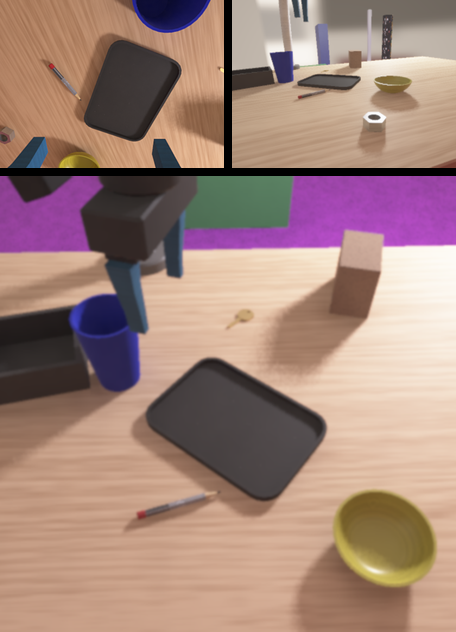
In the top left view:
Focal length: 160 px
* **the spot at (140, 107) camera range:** 31.8 centimetres
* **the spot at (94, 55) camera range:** 28.3 centimetres
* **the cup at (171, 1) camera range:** 22.9 centimetres
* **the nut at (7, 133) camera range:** 34.6 centimetres
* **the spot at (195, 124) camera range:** 33.1 centimetres
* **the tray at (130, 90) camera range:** 30.4 centimetres
